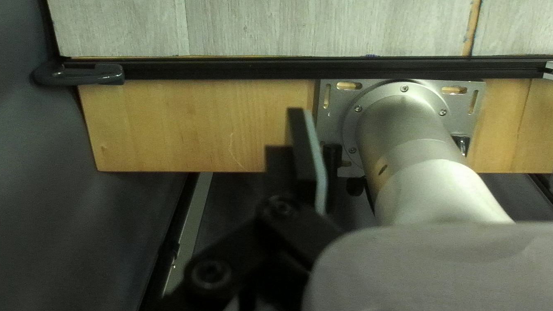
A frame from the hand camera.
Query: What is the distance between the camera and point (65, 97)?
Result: Roughly 510 millimetres
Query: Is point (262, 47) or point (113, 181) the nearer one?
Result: Point (262, 47)
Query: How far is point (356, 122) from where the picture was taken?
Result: Roughly 523 millimetres
